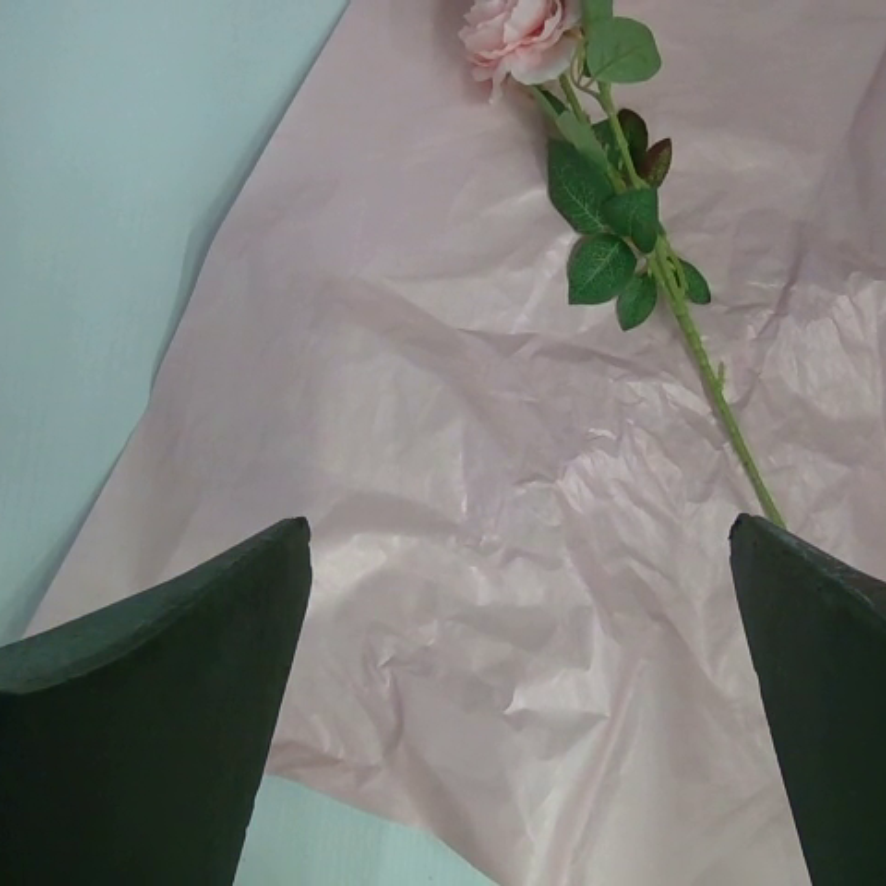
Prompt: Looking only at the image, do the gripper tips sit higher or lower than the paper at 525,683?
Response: higher

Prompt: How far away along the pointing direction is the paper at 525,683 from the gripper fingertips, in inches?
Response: 2.0 in

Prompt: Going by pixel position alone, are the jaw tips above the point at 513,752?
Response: yes

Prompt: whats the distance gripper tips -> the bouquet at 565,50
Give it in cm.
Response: 27.8 cm

